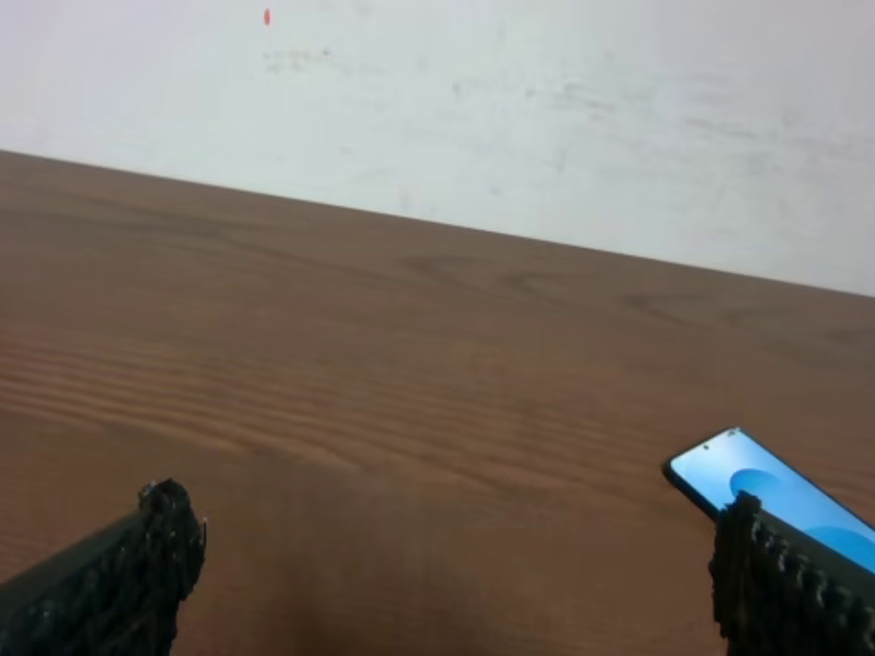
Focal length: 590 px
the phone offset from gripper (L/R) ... 16 centimetres to the right
